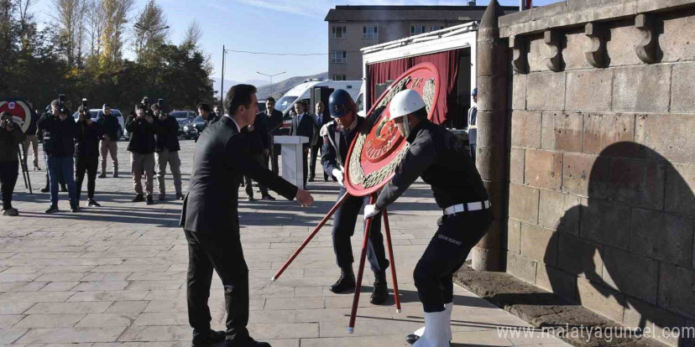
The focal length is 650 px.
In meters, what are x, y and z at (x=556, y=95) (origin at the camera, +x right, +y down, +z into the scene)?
(1.75, -0.66, 5.47)

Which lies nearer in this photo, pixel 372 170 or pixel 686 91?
pixel 686 91

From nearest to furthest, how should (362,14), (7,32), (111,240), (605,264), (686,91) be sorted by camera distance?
(686,91)
(605,264)
(111,240)
(7,32)
(362,14)

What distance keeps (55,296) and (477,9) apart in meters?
62.9

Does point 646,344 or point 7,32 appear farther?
point 7,32

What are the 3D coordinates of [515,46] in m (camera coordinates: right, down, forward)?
(1.52, -1.15, 5.88)

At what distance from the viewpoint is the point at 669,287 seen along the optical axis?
429 cm

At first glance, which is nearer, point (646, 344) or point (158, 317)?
point (646, 344)

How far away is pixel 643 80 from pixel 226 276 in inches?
126

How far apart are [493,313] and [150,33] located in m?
68.1

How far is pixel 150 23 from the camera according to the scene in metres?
68.3

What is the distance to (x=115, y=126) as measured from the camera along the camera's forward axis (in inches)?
617

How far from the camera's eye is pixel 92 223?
1016cm

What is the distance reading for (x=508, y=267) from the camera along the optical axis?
20.8ft

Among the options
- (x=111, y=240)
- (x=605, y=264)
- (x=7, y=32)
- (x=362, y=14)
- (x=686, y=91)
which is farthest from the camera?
(x=362, y=14)

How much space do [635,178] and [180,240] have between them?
236 inches

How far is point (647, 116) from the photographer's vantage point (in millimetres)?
4456

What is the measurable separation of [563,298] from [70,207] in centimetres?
893

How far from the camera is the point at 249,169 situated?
4.41 meters

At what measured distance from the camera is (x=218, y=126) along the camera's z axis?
4.57 metres

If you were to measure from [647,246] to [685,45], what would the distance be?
136 cm

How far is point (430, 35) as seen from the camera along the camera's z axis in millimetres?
16518

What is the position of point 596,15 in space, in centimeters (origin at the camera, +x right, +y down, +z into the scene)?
(184, -117, 480)
